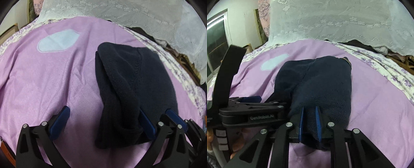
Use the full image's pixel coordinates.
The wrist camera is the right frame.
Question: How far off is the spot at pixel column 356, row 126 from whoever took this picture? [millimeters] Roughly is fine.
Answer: Maybe 122 millimetres.

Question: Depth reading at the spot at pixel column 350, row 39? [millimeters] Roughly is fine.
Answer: Its depth is about 497 millimetres.

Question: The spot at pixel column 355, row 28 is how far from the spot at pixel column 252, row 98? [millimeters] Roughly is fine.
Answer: I'd say 667 millimetres.

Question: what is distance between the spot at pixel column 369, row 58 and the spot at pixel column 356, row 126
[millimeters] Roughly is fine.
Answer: About 354 millimetres, straight-line.

